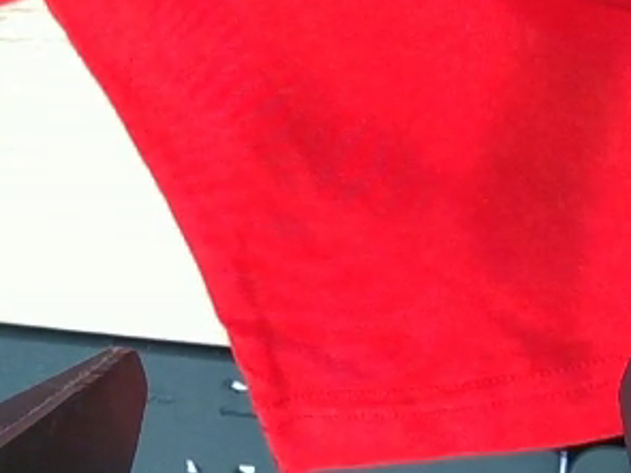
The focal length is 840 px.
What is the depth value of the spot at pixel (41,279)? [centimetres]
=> That's 24.7cm.
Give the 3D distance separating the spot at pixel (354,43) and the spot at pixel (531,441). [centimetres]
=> Roughly 11.4cm in a straight line.
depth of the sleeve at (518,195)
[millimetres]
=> I'd estimate 206mm.
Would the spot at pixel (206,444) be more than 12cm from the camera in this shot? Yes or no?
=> yes
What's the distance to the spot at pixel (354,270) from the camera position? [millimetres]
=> The spot at pixel (354,270) sits about 222mm away.
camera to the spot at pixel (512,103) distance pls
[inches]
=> Somewhere near 7.8in.
